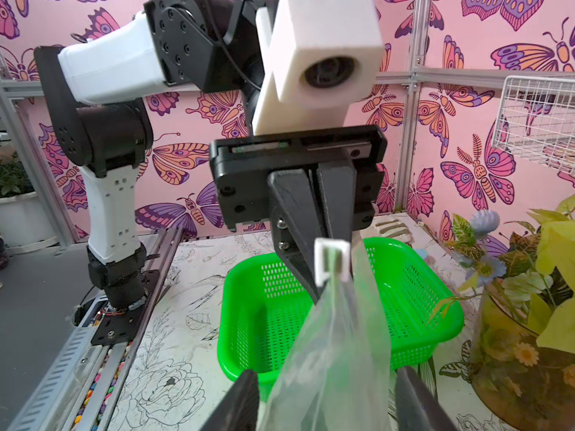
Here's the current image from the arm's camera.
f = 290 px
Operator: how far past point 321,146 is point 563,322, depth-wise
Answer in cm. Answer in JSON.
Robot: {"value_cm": 5}
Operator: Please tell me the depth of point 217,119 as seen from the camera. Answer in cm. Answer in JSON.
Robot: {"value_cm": 84}
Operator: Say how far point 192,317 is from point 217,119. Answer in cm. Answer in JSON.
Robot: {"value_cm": 50}
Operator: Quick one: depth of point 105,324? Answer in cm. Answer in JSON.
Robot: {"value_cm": 61}
